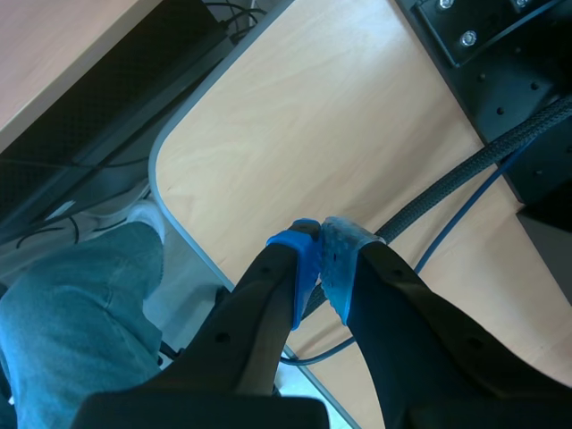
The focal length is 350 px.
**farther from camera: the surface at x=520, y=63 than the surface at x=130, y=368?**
No.

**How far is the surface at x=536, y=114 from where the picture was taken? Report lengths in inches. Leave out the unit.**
9.3

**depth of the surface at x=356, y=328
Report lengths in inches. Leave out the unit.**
4.2

